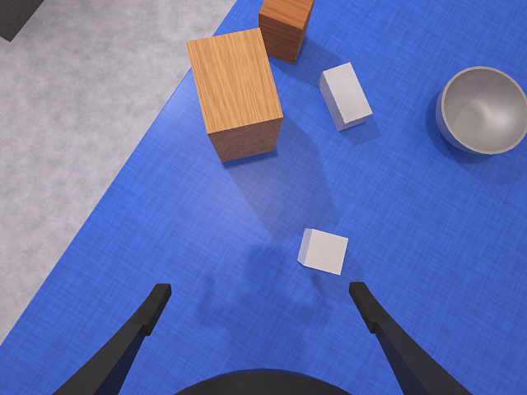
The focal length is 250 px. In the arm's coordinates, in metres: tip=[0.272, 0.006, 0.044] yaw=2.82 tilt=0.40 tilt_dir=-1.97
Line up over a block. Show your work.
Block: at (322, 251)
Going straight down, the gripper lands at: (256, 255)
Error right in the image ≈ 0.062 m
Error up in the image ≈ 0.008 m
Image right, in the arm's axes = (cos(yaw), sin(yaw)) = (cos(2.82), sin(2.82)) = (-0.949, 0.316)
Image up, in the arm's axes = (-sin(yaw), cos(yaw)) = (-0.316, -0.949)
Move = error right × image right + error up × image up = 0.062 × (-0.949, 0.316) + 0.008 × (-0.316, -0.949) = (-0.061, 0.012) m
Target = tip + move = (0.272, 0.006) + (-0.061, 0.012) = (0.211, 0.018) m
Length of the move = √((-0.061)² + 0.012²) = 0.062 m
Lined up already (within 0.02 m)? 0.062 ≥ 0.02, so no
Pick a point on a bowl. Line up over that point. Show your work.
Bowl: at (482, 111)
Going straight down, the gripper lands at: (256, 255)
Error right in the image ≈ 0.266 m
Error up in the image ≈ 0.163 m
Image right, in the arm's axes = (cos(yaw), sin(yaw)) = (cos(2.82), sin(2.82)) = (-0.949, 0.316)
Image up, in the arm's axes = (-sin(yaw), cos(yaw)) = (-0.316, -0.949)
Move = error right × image right + error up × image up = 0.266 × (-0.949, 0.316) + 0.163 × (-0.316, -0.949) = (-0.304, -0.071) m
Target = tip + move = (0.272, 0.006) + (-0.304, -0.071) = (-0.032, -0.065) m
Length of the move = √((-0.304)² + (-0.071)²) = 0.312 m
Lined up already (within 0.02 m)? 0.312 ≥ 0.02, so no
